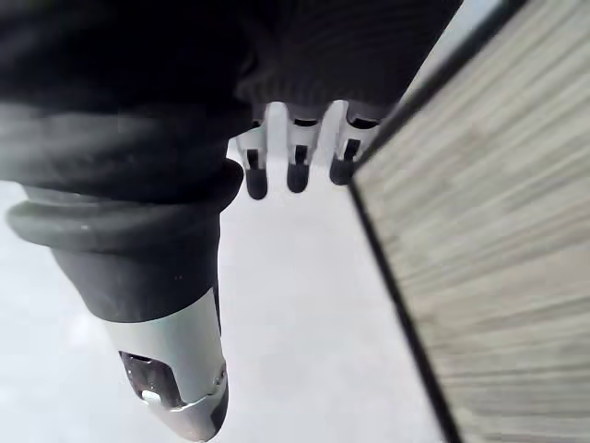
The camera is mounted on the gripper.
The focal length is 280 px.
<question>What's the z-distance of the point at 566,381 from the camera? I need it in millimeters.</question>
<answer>About 400 millimeters from the camera.</answer>
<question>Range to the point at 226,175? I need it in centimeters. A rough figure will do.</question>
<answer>The point at 226,175 sits about 6 centimeters away.</answer>
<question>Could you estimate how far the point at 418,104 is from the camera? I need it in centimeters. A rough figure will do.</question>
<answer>About 58 centimeters from the camera.</answer>
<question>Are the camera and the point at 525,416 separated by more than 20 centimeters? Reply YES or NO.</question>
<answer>YES</answer>
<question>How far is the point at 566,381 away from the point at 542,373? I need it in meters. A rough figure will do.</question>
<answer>Somewhere around 0.03 meters.</answer>
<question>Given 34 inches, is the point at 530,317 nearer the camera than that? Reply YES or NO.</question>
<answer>YES</answer>
